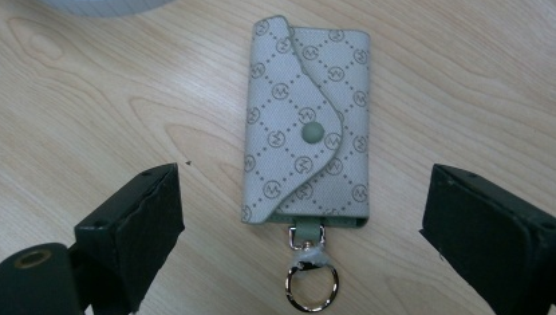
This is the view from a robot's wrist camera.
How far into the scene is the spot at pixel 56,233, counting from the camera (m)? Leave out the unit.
0.160
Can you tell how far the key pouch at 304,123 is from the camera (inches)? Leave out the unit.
5.5
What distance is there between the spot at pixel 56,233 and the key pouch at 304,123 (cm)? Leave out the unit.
14.9
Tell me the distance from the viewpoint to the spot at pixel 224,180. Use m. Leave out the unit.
0.163
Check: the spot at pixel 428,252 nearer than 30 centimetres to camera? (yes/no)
yes
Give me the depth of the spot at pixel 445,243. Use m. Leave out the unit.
0.083
